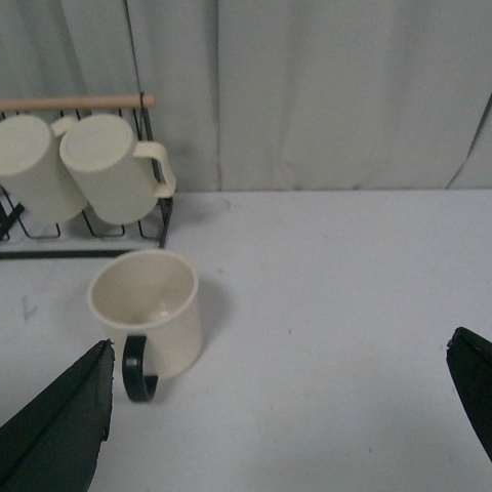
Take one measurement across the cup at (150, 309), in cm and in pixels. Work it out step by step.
Actual span ~ 12.1 cm
Edges: (126, 253), (179, 373)
Span in pixels = sqrt((179 - 126)**2 + (373 - 253)**2) = 131 px
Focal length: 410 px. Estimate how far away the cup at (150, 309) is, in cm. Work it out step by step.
Distance = focal length * actual span / span in pixels = 410 * 12.1 / 131 = 37.9 cm
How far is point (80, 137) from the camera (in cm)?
40.1
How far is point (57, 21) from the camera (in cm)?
44.0
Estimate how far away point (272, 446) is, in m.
0.326
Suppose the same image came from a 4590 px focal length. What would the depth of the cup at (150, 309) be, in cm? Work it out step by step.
Distance = focal length * actual span / span in pixels = 4590 * 12.1 / 131 = 424.0 cm
